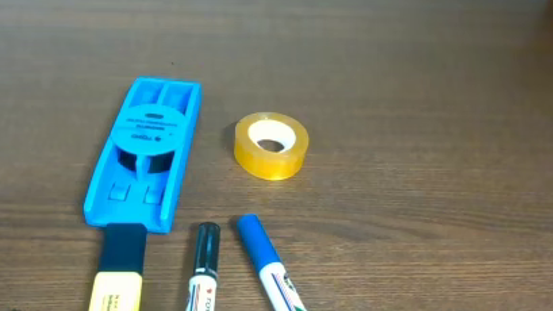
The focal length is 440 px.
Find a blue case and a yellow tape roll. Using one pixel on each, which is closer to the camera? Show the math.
Blue case: at (134, 188), depth ~ 28.8 cm
Yellow tape roll: at (276, 130), depth ~ 33.5 cm
Compare the depths: 28.8 < 33.5
Closer to the camera: blue case
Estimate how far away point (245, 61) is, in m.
0.429
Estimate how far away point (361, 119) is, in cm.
38.0
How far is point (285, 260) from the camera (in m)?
0.271
